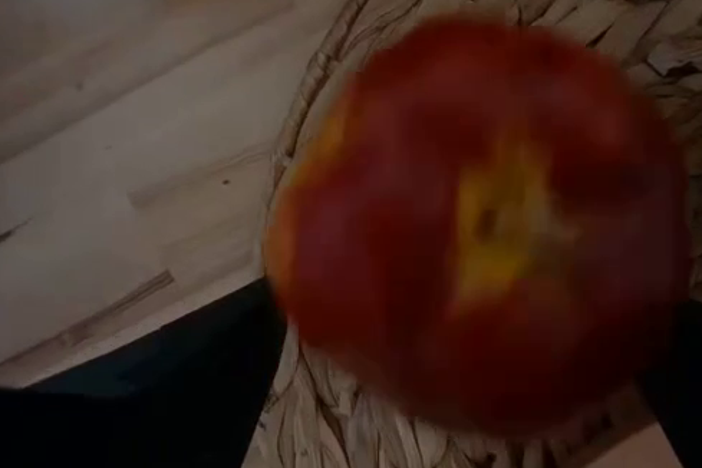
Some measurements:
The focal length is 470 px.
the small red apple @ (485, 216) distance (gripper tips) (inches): 2
